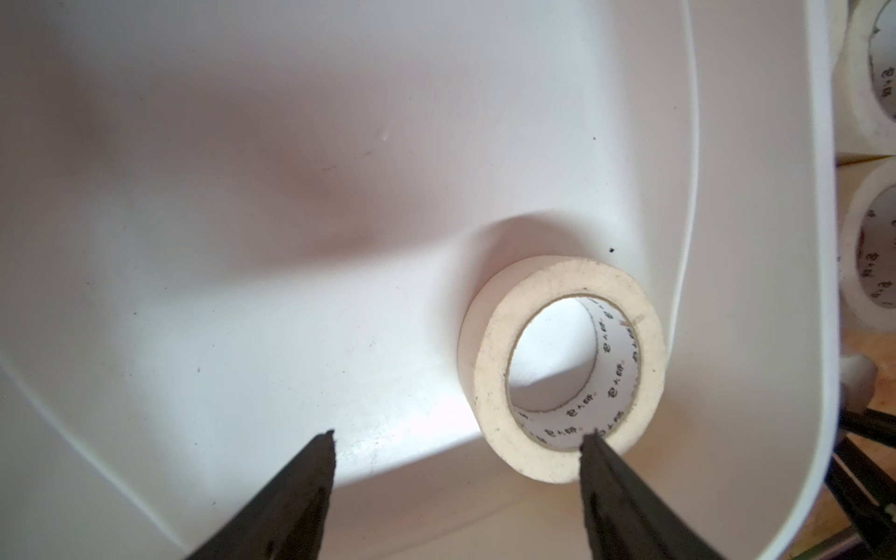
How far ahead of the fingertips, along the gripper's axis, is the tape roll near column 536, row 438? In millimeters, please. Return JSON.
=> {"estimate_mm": 47}
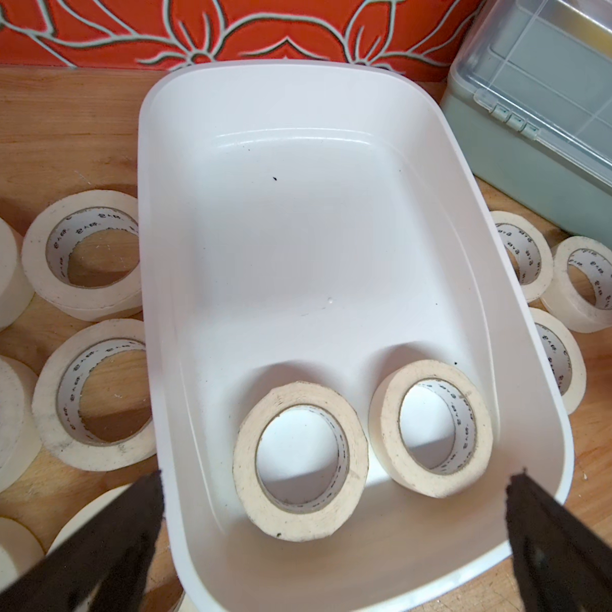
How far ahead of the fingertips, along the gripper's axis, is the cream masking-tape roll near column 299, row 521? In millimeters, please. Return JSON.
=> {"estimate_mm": 105}
